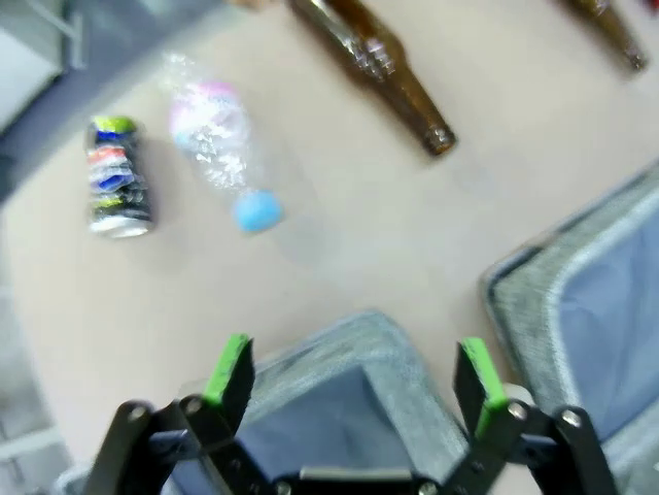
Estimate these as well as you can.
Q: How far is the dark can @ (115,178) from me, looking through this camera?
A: 28cm.
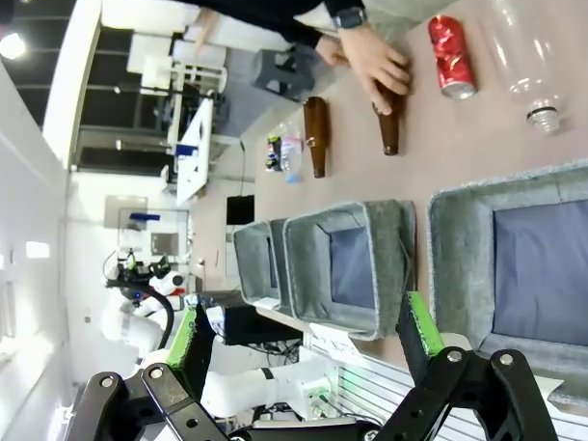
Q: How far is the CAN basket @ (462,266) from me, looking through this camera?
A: 42cm.
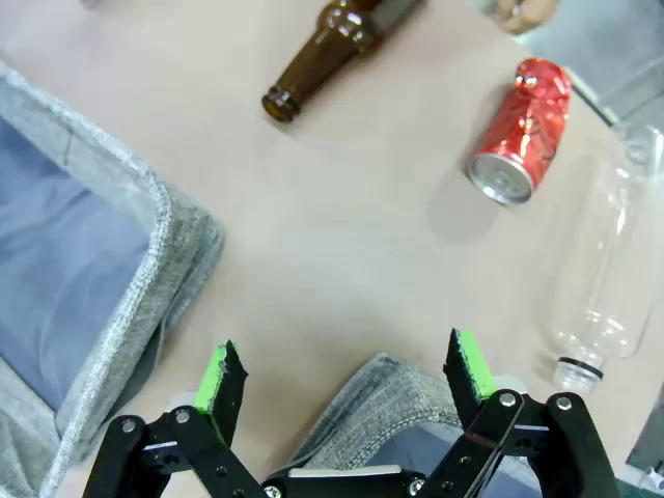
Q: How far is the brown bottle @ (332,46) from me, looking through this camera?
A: 23cm.
